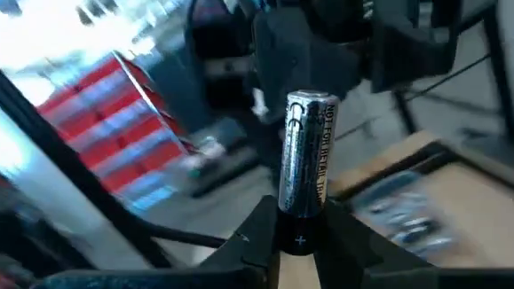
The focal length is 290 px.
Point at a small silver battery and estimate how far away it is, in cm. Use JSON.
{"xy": [311, 105], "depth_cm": 7.4}
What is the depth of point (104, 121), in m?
3.24
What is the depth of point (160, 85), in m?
3.32
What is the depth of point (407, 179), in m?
0.64
